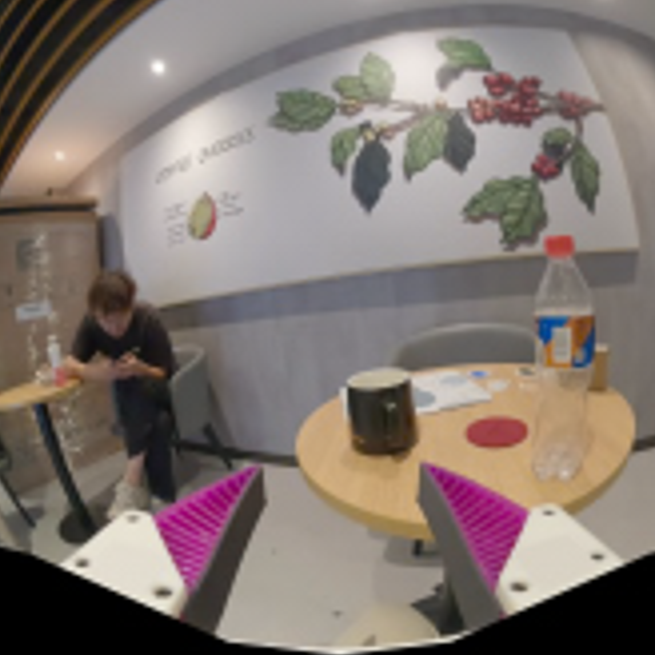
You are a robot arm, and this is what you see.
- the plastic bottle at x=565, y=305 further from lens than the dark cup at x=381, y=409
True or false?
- false
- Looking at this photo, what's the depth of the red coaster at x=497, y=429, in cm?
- roughly 43.7 cm
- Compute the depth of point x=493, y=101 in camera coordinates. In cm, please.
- roughly 115.9 cm
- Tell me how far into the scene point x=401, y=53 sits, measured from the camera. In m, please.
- roughly 1.245 m
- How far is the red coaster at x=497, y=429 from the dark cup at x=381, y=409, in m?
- roughly 0.178 m
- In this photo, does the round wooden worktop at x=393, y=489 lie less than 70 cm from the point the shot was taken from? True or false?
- true
